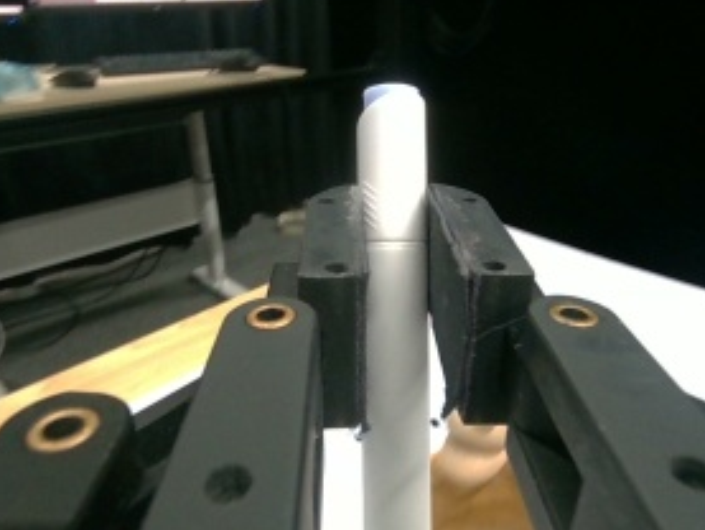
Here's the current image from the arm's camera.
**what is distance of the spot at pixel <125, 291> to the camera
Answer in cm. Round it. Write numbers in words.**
one hundred ninety centimetres

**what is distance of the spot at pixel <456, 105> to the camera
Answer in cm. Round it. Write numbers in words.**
one hundred twenty-nine centimetres

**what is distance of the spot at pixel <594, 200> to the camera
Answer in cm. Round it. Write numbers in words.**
one hundred six centimetres

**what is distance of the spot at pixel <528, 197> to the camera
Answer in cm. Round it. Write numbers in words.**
one hundred nineteen centimetres

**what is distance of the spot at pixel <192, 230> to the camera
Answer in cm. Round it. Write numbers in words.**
two hundred sixteen centimetres

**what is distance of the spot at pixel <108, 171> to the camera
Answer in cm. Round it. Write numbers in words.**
one hundred sixty-four centimetres

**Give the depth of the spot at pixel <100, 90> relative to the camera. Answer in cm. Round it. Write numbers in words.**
one hundred fourteen centimetres

